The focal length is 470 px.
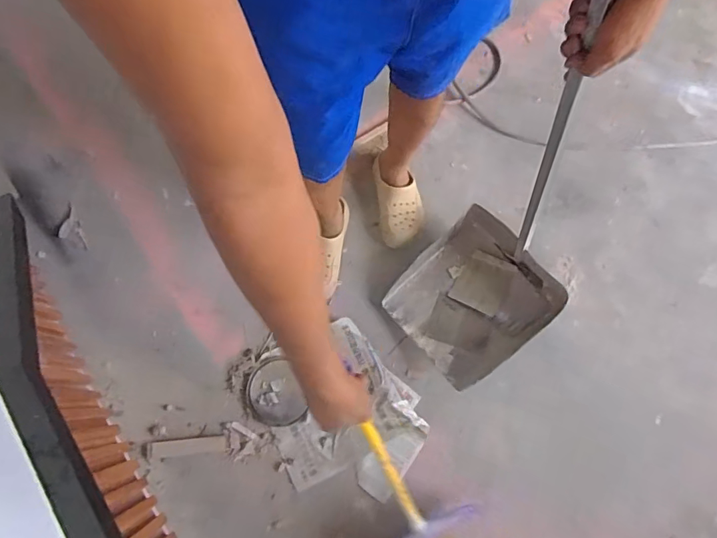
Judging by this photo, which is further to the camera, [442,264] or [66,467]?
[442,264]

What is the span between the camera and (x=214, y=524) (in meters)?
0.986

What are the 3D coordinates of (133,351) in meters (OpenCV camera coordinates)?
(-0.540, 0.199, 1.118)

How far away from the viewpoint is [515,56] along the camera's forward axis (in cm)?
149.5

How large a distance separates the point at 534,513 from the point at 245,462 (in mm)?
675

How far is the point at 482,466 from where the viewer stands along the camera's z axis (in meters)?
1.117

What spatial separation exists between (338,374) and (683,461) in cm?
112.4

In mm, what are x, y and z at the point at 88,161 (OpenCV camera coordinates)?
(-707, -281, 1217)

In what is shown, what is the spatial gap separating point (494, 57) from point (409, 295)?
80.6 cm

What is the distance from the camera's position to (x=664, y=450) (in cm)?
115.8

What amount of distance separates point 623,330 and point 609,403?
0.188 m

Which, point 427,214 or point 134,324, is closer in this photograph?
point 134,324

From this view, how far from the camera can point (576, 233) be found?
51.42 inches

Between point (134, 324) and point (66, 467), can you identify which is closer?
point (66, 467)

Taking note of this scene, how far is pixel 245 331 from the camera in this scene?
112.8 cm

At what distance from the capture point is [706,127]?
56.61 inches

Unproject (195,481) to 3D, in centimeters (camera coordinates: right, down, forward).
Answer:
(-35.8, 46.6, 102.3)

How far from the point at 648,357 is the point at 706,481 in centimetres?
31.4

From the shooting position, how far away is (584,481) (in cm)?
112.4

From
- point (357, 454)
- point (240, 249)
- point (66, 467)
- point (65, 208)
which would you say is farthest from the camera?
point (65, 208)

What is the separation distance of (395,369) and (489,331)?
0.808 ft

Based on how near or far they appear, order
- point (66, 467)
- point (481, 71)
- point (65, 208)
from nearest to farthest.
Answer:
point (66, 467), point (65, 208), point (481, 71)

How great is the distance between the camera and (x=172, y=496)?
100.8 cm
